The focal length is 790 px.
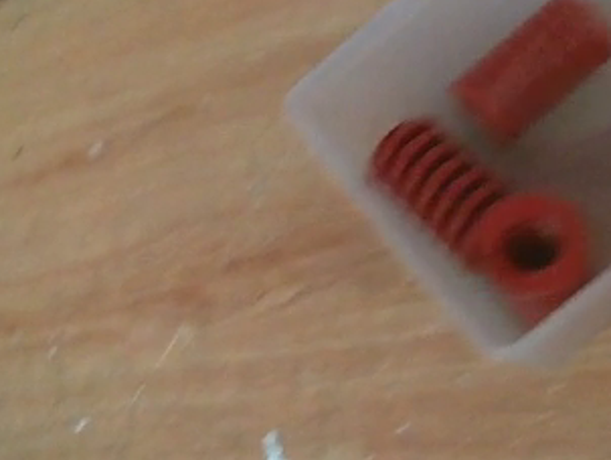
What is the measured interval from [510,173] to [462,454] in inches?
3.92

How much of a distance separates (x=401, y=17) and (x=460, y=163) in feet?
0.17

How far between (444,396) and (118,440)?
0.13m

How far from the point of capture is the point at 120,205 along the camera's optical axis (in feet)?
1.16

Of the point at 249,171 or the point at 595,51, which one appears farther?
the point at 249,171

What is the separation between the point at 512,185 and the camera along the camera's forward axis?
28.4cm

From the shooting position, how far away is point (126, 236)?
345 millimetres

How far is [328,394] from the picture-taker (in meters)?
0.29

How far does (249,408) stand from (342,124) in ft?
0.37

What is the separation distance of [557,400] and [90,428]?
18.2 cm

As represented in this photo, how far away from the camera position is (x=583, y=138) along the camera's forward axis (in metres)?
0.28

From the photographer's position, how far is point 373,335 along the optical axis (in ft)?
0.94

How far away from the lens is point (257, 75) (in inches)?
13.59

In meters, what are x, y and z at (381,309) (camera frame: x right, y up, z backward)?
(0.027, -0.028, -0.289)

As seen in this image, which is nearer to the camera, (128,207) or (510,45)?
(510,45)

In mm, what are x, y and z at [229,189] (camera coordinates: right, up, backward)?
(-32, 17, -332)

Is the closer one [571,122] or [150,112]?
[571,122]

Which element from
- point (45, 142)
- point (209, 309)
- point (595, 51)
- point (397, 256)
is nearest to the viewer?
point (595, 51)

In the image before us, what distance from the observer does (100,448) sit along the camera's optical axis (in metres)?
0.32

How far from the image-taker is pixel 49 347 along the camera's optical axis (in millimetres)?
342

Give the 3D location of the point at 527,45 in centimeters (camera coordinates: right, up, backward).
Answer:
(7.5, 6.2, -26.5)

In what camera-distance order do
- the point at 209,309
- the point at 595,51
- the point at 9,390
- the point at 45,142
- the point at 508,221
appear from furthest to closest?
the point at 45,142, the point at 9,390, the point at 209,309, the point at 595,51, the point at 508,221

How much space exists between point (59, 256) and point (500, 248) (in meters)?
0.21
